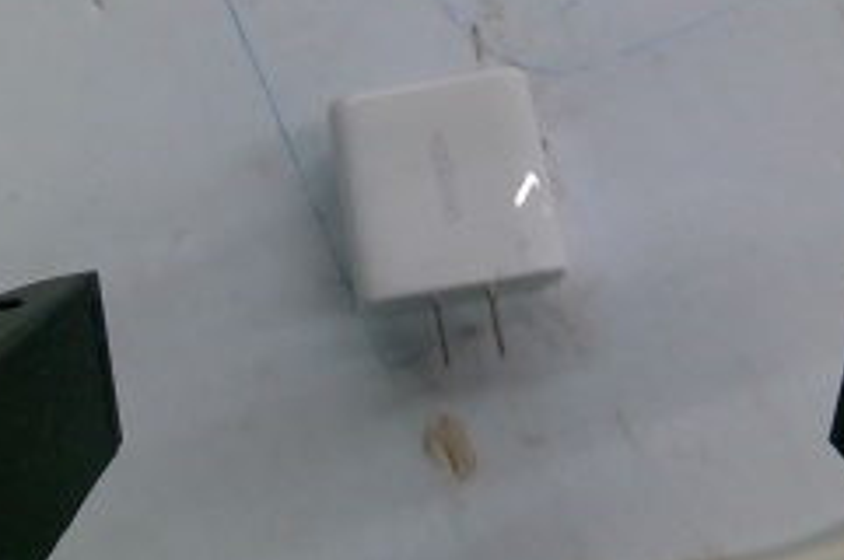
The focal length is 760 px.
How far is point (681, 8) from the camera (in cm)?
20.3
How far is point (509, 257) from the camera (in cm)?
16.5
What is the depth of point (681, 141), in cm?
19.6
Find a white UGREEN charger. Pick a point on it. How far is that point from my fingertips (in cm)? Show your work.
Where the fingertips would meet: pixel (474, 304), depth ~ 11.2 cm
White UGREEN charger: pixel (446, 176), depth ~ 16.9 cm
Ahead = object depth - fingertip depth = 16.9 - 11.2 = 5.7 cm
Right of the fingertips ~ -0.1 cm
Down from the fingertips ~ -2.7 cm
Total distance = sqrt(ahead**2 + right**2 + down**2) = sqrt(5.7**2 + (-0.1)**2 + (-2.7)**2) = 6.3 cm
